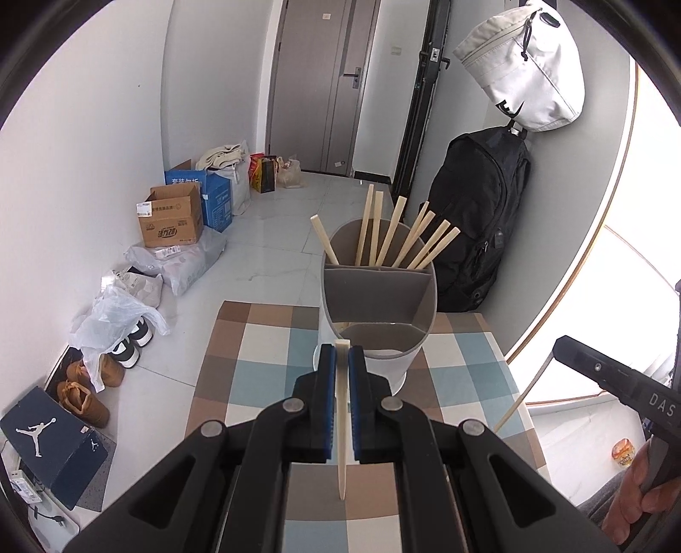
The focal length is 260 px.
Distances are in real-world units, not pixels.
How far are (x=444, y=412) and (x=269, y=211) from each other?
156.2 cm

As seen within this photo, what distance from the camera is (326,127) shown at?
6.874 ft

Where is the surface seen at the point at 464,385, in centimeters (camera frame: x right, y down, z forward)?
(17.3, 13.3, 31.9)

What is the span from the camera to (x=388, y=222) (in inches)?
10.19

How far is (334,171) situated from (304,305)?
184.6cm

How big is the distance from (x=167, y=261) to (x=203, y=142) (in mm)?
909

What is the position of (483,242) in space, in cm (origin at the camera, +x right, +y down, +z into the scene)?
(27.1, -9.0, 43.8)

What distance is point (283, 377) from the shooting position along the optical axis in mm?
301

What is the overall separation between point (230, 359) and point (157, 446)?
529mm

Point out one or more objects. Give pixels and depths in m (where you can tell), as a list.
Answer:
- black backpack (481,221): 0.419 m
- checked cloth (264,366): 0.307 m
- shoe box (47,443)
- grey-and-white divided utensil holder (379,298): 0.265 m
- white bag (528,72)

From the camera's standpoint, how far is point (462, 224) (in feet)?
1.475

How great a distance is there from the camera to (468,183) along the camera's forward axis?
1.401ft

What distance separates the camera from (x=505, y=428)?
0.263m

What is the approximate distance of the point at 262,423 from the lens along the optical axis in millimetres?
69

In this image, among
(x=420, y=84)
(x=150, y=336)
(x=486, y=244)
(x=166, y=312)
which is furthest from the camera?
(x=420, y=84)

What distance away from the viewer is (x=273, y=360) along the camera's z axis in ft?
1.038

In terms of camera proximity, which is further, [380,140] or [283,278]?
[380,140]
